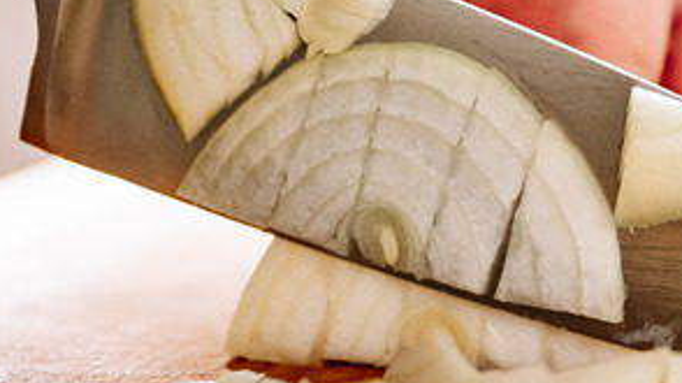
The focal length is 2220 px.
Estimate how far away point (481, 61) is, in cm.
37.4
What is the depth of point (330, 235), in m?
0.38
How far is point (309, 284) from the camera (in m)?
0.39
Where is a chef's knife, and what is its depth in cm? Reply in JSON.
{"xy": [680, 275], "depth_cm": 37.4}
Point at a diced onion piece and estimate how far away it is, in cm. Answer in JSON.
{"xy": [198, 17], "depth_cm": 37.4}
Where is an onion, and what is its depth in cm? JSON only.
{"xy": [421, 175], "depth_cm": 37.7}
